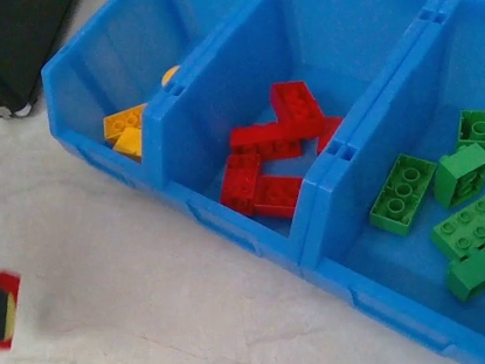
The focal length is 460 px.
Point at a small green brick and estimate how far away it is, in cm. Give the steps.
Location: (394, 210)
Edges: (383, 185), (421, 202)
Apparent span = √((421 − 383)² + (202 − 185)²) = 42 px
Physical span ≈ 3.3 cm
Distance = focal length × physical span / apparent span = 460 × 3.3 / 42 = 36.1 cm
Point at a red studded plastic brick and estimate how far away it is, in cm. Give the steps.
Location: (300, 118)
Edges: (278, 117), (316, 101)
Apparent span = √((316 − 278)² + (117 − 101)²) = 41 px
Physical span ≈ 3.6 cm
Distance = focal length × physical span / apparent span = 460 × 3.6 / 41 = 40.4 cm
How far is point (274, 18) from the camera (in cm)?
42.3
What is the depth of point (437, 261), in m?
0.36
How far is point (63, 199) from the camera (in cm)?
51.0
